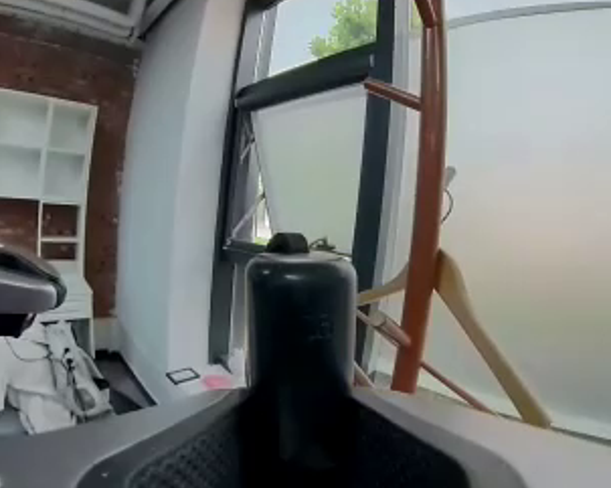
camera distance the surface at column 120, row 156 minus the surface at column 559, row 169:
1.46 m
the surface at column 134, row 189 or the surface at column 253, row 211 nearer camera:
The surface at column 253, row 211
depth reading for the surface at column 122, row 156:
2.17 m
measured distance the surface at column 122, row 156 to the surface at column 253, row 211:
1.39 m
